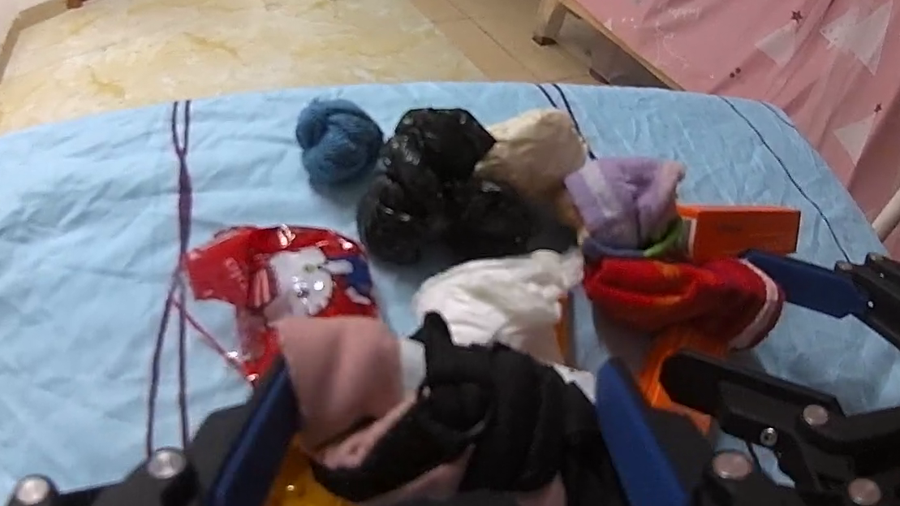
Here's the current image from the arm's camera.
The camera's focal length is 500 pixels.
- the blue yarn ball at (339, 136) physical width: 3.3 cm
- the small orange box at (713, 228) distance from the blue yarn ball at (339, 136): 15.8 cm
